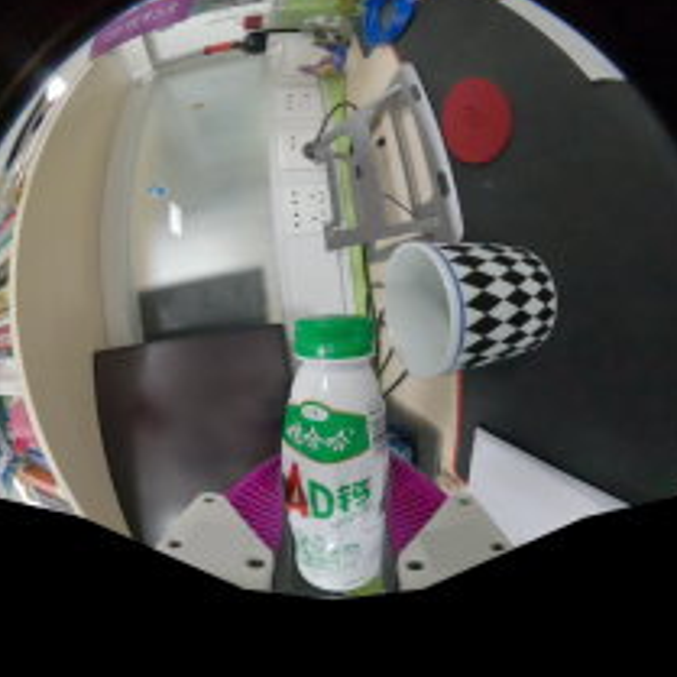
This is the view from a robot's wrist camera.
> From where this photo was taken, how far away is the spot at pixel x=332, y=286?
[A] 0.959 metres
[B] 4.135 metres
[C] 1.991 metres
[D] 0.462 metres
D
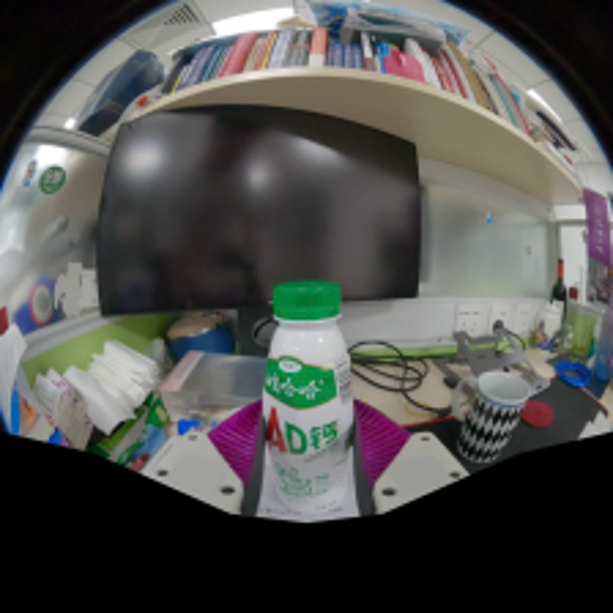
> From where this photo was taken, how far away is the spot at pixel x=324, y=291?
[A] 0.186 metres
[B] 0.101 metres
B
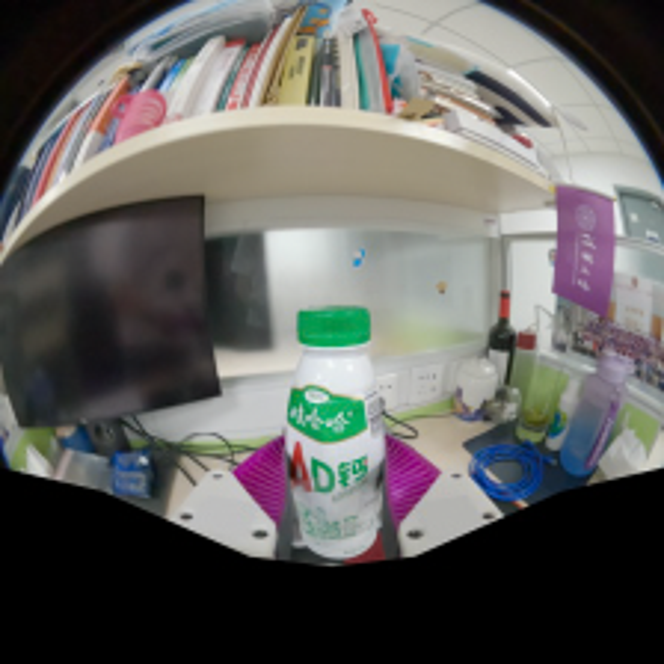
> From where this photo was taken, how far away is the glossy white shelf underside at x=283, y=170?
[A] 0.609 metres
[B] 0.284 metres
B
